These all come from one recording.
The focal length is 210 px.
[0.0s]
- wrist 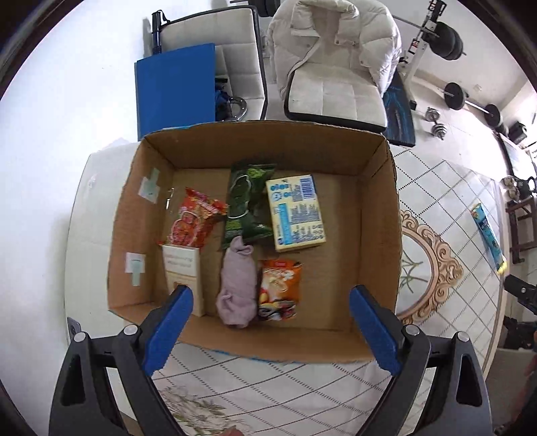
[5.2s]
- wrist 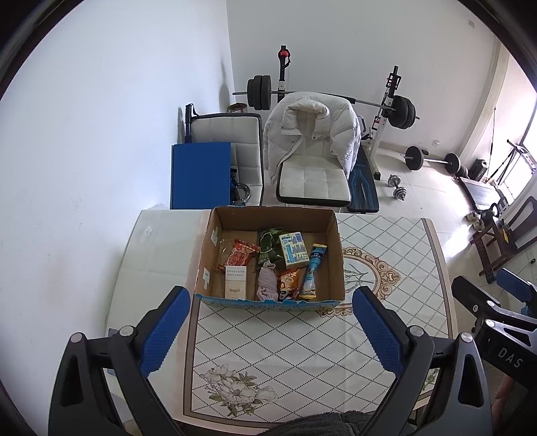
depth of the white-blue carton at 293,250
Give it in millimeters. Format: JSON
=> {"value_mm": 539}
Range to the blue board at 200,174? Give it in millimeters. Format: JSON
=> {"value_mm": 937}
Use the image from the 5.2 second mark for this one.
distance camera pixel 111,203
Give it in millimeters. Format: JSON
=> {"value_mm": 528}
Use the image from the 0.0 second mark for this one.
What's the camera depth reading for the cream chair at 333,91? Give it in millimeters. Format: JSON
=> {"value_mm": 704}
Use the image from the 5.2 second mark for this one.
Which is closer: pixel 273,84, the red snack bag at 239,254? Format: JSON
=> {"value": "red snack bag at 239,254"}
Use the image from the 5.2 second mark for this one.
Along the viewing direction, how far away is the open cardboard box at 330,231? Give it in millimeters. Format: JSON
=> {"value_mm": 560}
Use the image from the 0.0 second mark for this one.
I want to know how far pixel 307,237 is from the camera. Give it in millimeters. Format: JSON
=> {"value_mm": 245}
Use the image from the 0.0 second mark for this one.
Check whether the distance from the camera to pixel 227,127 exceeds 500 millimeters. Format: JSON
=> {"value": false}
